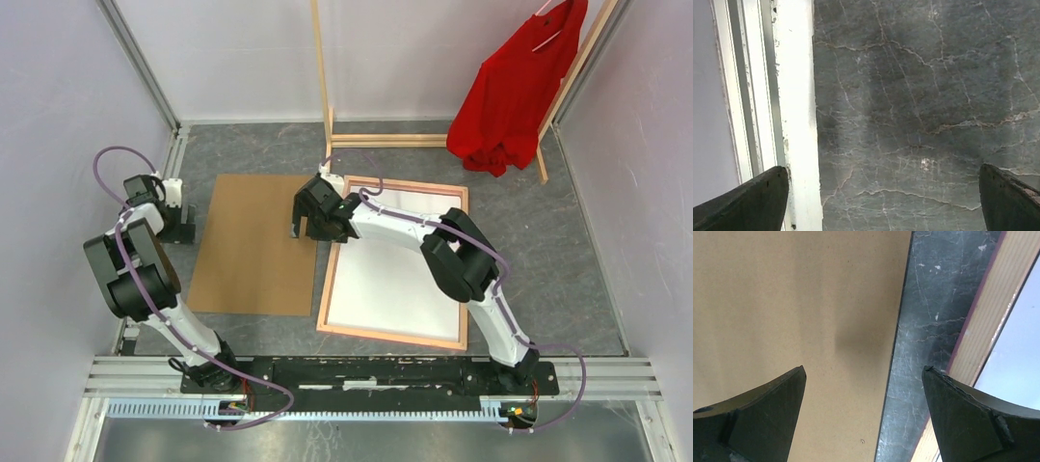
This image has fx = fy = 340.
The side offset from the fingertips to the white metal rail @ [793, 84] works out to 0.044 m left.
The remaining forward travel before the fingers are even with the white metal rail @ [793, 84] is 0.044 m.
